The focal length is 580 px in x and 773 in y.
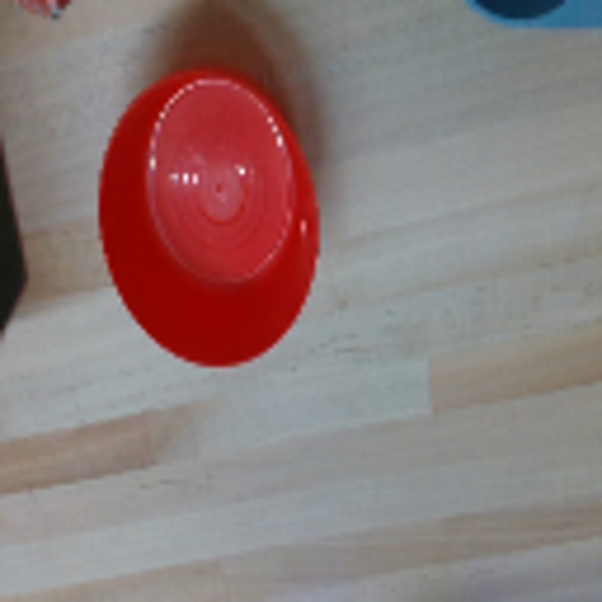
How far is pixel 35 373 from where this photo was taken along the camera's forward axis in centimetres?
40.3

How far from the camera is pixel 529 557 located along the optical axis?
44.1 cm

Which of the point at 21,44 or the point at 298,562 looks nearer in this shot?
the point at 21,44

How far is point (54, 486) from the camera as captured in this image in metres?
0.435

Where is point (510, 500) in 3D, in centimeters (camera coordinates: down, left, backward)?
(10.9, -15.1, -42.4)

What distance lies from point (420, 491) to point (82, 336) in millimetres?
251

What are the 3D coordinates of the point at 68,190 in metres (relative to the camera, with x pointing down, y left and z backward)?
(-0.050, 0.144, -0.361)

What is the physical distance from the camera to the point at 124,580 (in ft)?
1.513

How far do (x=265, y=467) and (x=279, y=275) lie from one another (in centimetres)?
11.7

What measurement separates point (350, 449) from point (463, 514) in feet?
0.310

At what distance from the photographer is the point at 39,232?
37.1 centimetres

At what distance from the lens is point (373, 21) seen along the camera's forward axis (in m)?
0.317

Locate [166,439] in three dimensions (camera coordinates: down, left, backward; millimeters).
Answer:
(75, 96, -416)

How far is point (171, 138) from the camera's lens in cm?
35.4

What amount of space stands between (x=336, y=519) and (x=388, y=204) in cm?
18.9

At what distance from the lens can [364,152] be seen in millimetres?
339

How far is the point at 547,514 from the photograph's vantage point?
0.427 m

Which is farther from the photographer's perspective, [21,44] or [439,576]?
[439,576]

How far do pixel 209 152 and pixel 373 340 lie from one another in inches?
5.45

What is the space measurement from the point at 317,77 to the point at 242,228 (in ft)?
0.284
